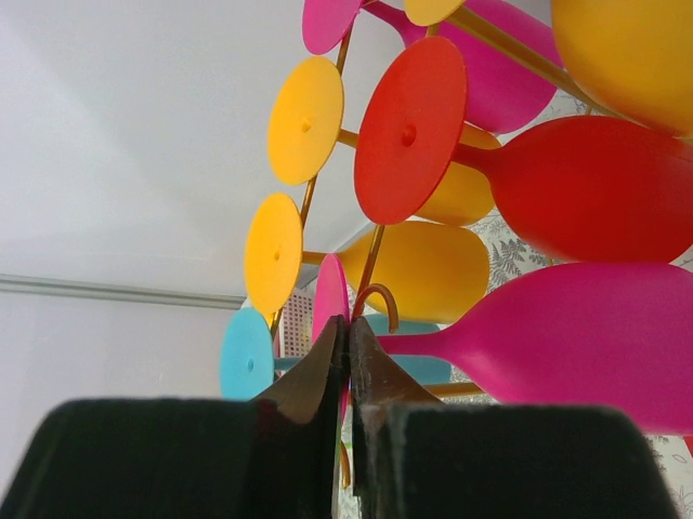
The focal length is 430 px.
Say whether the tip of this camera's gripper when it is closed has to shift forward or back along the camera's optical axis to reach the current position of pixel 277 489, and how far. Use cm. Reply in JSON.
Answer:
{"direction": "back", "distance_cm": 11.5}

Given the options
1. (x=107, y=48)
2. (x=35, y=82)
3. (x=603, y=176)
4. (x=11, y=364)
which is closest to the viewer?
(x=603, y=176)

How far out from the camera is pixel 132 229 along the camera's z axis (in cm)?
76.4

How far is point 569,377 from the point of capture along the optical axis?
0.163m

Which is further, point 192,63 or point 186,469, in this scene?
point 192,63

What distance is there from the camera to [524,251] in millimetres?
509

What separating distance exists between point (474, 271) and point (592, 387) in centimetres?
16.2

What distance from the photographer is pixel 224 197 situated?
2.299 feet

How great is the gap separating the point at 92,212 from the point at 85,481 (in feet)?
2.597

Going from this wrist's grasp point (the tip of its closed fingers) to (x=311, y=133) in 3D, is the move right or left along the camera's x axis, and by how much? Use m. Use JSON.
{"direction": "left", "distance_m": 0.022}

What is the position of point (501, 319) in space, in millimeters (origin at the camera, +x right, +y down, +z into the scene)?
(62, 23, 174)

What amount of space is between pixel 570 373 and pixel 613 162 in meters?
0.099

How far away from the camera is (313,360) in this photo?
96 mm

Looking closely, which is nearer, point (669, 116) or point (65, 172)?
point (669, 116)

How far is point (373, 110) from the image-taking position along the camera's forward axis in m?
0.193

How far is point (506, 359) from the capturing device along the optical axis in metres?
0.169

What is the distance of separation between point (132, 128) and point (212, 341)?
66.9 cm

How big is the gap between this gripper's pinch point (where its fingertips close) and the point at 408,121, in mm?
84

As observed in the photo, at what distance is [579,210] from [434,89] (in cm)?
9.2

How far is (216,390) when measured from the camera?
41.18 inches

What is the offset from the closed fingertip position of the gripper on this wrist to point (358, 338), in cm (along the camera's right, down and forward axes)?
(0.3, 0.1, -3.7)

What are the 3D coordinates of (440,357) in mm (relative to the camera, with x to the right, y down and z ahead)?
(38, 40, 181)

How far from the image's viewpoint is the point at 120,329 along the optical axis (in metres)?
0.985

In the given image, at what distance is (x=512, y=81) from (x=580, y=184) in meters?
0.123

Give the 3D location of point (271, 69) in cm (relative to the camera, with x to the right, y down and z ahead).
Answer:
(-9.0, -22.2, 48.0)

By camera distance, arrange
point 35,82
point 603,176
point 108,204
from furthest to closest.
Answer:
point 108,204 → point 35,82 → point 603,176

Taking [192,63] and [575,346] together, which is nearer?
[575,346]
